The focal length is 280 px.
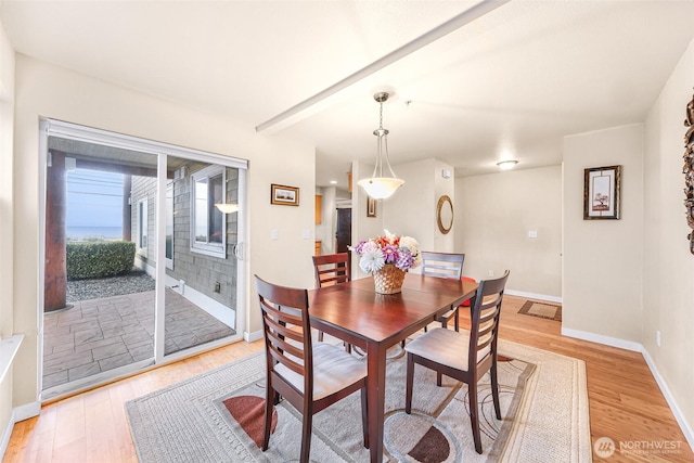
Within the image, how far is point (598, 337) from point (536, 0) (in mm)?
3436

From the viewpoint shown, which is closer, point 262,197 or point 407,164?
point 262,197

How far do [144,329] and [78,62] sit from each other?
216 cm

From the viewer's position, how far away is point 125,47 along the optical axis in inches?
67.6

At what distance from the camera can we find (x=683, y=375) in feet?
5.82

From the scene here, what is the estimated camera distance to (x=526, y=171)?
4977 mm

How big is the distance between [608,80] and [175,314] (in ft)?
14.0

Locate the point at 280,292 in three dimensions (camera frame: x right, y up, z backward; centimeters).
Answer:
(-31, -28, -129)

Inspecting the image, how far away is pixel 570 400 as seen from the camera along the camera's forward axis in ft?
6.55

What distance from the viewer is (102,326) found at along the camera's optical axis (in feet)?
7.68

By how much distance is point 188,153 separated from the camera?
260cm

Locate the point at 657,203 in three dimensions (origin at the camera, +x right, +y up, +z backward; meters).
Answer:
(2.64, 0.24, -2.34)

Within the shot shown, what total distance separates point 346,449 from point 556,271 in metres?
4.76

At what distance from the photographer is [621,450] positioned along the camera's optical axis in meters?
1.57

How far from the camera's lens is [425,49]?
1604mm

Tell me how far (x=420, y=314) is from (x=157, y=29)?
86.9 inches

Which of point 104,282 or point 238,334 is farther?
point 238,334

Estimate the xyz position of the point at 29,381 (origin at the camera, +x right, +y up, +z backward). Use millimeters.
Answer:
(-2092, -987, -1822)

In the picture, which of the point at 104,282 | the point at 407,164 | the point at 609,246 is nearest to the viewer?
the point at 104,282

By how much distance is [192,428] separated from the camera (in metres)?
1.71

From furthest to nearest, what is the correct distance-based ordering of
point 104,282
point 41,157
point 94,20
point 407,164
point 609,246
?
point 407,164 > point 609,246 > point 104,282 > point 41,157 > point 94,20

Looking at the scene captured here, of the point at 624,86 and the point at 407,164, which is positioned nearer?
the point at 624,86

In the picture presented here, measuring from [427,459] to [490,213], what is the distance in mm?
4840
